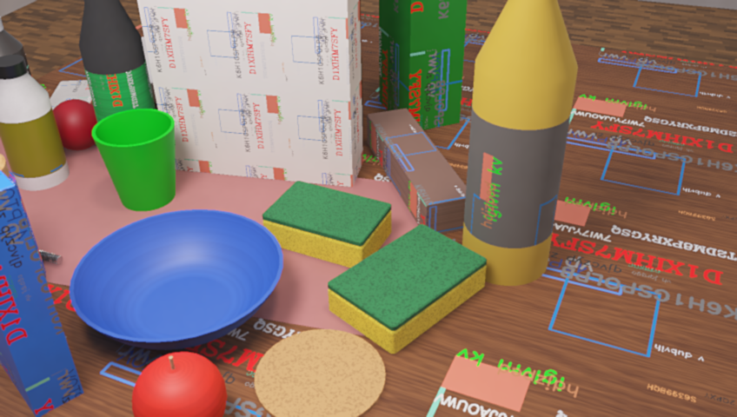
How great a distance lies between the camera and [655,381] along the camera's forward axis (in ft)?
1.789

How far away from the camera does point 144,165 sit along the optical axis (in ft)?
2.299

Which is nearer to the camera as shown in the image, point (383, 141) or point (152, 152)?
point (152, 152)

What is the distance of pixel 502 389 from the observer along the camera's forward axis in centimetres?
54.1

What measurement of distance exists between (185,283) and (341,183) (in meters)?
0.203

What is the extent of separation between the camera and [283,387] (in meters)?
0.540

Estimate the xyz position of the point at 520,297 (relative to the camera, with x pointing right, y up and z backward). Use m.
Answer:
(0.127, -0.074, -0.624)

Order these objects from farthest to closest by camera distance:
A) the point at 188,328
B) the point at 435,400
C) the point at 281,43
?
the point at 281,43 > the point at 188,328 > the point at 435,400

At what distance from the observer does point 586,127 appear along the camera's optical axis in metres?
0.869

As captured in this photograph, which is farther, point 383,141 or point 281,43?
point 383,141

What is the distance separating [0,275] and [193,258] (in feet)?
0.687

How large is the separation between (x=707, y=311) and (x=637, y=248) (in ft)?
0.299

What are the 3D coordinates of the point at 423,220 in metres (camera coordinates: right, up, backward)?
(0.051, -0.011, -0.691)

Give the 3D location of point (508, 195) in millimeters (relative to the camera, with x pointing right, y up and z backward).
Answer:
(110, 10, -586)

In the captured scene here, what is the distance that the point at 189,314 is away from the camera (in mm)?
606

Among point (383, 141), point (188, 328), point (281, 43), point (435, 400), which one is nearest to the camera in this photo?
point (435, 400)

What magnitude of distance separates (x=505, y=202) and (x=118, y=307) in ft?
1.057

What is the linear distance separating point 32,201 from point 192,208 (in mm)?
165

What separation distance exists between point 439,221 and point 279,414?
0.249 m

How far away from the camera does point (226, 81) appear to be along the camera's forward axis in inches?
28.63

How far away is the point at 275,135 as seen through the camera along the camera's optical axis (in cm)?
75.1

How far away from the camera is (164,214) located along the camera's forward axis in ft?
2.155
